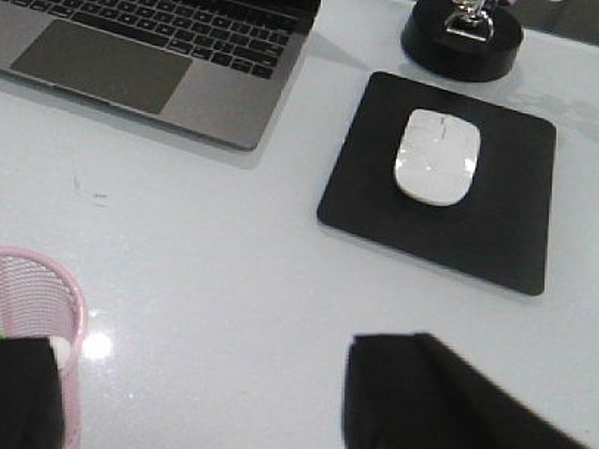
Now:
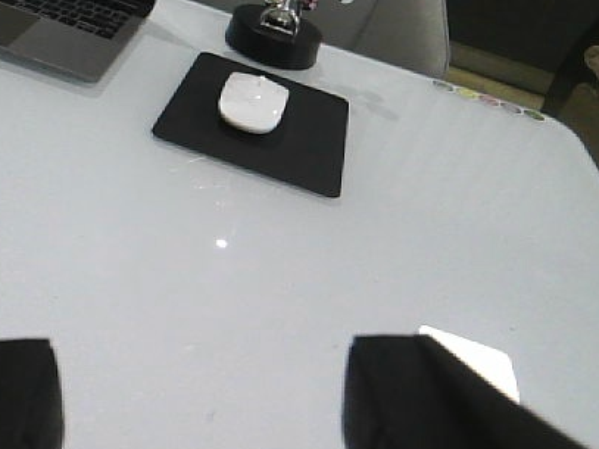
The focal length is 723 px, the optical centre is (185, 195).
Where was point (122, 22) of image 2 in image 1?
[282, 47]
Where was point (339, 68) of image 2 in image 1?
[543, 67]
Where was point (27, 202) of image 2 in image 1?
[185, 343]
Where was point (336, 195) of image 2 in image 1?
[539, 291]
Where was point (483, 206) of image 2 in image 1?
out of view
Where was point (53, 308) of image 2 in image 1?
out of view
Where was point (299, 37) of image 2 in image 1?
[493, 45]
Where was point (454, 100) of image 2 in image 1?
out of view
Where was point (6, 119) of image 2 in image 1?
[161, 220]
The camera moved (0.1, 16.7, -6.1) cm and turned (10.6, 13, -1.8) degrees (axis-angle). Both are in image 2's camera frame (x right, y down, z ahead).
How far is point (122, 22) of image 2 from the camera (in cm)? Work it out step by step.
In image 1: (282, 47)
Lens distortion: small
With the camera's turn undone = (282, 47) rotated by (-10.6, -13, 1.8) degrees = (119, 184)
Parallax in y = 184 - 22 = 162 px
Pixels from centre = 184 - 195 = -11 px
Depth = (focal length * move down - pixels from centre * move ahead) / parallax = (723 * 16.7 - (-11) * (-6.1)) / 162 = (12074.1 - 67.1) / 162 = 12007 / 162 = 74.1 cm
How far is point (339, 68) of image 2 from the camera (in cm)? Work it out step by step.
In image 1: (543, 67)
Lens distortion: small
With the camera's turn undone = (543, 67) rotated by (-10.6, -13, 1.8) degrees = (354, 215)
Parallax in y = 215 - 68 = 147 px
Pixels from centre = 215 - 195 = 20 px
Depth = (focal length * move down - pixels from centre * move ahead) / parallax = (723 * 16.7 - 20 * (-6.1)) / 147 = (12074.1 - (-122)) / 147 = 12196.1 / 147 = 83.0 cm
